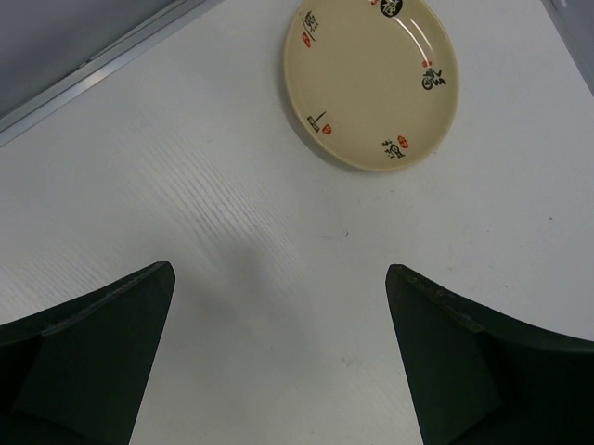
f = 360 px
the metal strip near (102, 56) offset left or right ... Left: 12.8 centimeters.
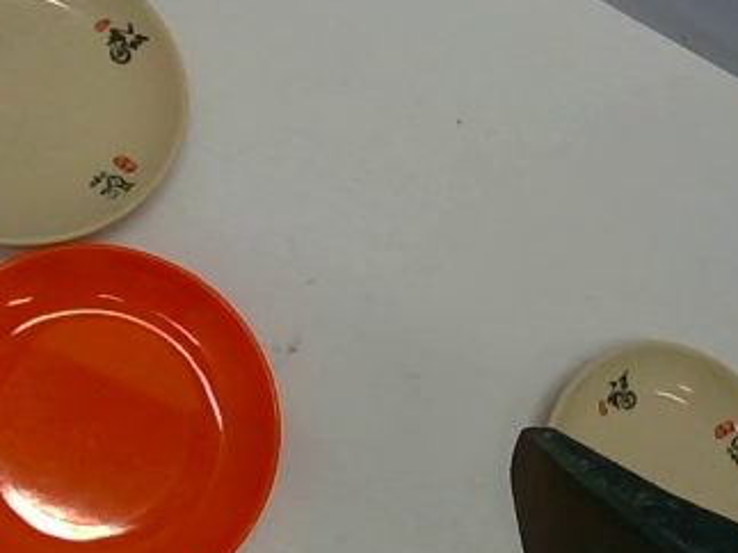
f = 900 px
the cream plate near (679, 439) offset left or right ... Right: 20.4 centimeters.
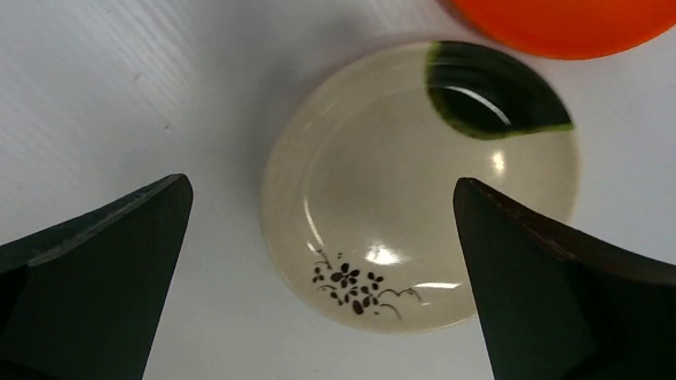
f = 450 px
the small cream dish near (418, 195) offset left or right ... Right: 4.4 centimeters.
